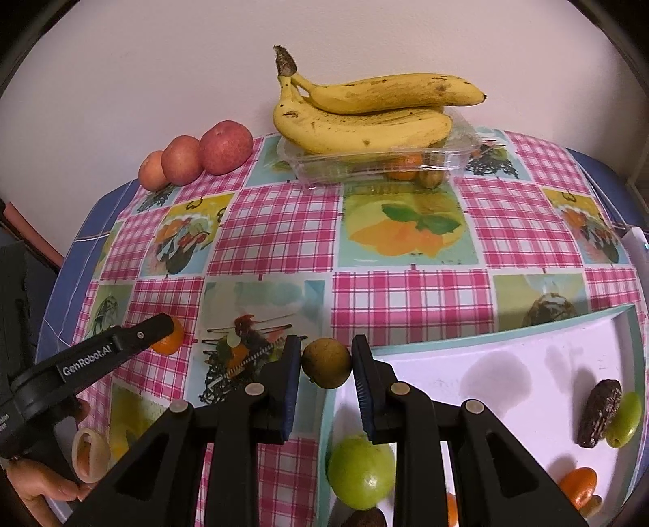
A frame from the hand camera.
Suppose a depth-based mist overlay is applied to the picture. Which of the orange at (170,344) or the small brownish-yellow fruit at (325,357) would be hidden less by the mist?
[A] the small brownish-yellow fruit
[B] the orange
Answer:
A
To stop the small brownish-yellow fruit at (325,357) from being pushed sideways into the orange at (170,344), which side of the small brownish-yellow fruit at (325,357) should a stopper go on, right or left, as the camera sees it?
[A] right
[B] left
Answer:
B
